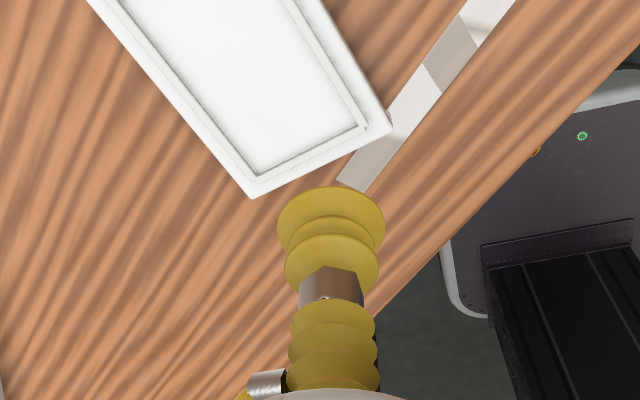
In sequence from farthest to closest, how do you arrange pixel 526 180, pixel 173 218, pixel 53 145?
pixel 526 180, pixel 173 218, pixel 53 145

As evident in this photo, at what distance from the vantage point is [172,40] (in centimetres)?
38.8

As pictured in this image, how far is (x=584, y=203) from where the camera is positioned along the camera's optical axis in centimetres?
110.2

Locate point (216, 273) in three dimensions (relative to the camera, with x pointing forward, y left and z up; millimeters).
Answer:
(549, 105, -75)

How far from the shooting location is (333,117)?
42.3cm

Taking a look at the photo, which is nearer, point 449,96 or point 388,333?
point 449,96

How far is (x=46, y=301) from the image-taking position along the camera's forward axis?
57.7 centimetres

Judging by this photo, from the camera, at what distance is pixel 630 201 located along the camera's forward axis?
1097 mm

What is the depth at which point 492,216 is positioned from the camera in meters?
1.125

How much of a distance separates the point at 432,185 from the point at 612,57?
16.9 cm

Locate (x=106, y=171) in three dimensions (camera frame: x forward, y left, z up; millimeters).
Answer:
(475, 187, 25)

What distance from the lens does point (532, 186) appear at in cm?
107.8

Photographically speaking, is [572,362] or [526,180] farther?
[526,180]

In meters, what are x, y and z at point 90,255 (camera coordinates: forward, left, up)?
(0.536, 0.227, -0.055)

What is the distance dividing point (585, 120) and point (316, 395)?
1.053 m

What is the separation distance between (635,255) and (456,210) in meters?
0.825

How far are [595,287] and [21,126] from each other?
104.8 centimetres

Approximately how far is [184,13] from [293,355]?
334 mm

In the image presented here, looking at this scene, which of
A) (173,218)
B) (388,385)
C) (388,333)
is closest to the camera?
(173,218)

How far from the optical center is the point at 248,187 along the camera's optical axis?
1.524 ft

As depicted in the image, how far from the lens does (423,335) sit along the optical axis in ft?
5.711

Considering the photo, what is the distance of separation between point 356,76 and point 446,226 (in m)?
0.183

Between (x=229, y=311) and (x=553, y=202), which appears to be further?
(x=553, y=202)
